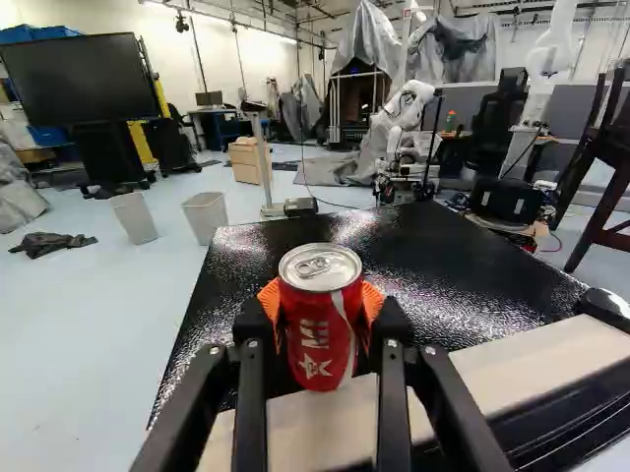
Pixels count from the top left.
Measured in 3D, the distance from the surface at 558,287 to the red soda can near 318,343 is 31 cm.
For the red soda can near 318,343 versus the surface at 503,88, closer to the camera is the red soda can near 318,343.
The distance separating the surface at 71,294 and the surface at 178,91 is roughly 577 cm.
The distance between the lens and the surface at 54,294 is 153 cm.
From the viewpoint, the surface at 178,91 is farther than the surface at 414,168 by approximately 327 cm.
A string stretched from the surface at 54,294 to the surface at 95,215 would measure 160 cm.
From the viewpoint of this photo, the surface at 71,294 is 152 cm away.
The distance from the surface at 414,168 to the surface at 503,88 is 84 cm.
